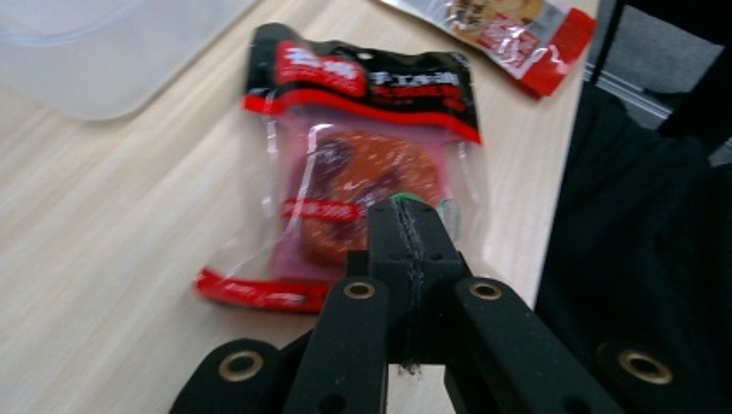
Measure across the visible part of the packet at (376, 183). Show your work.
True size ≈ 10.1 cm
Endpoints: (267, 166), (482, 201)
Size in the image = √((482 - 267)² + (201 - 166)²) = 218 px
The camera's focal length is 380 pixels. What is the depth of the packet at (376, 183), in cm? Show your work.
Depth = focal length × true size / size in the image = 380 × 10.1 / 218 = 17.6 cm
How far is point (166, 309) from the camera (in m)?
0.135
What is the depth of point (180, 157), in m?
0.162
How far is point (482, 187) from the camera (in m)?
0.183
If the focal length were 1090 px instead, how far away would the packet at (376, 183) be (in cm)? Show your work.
Depth = focal length × true size / size in the image = 1090 × 10.1 / 218 = 50.5 cm
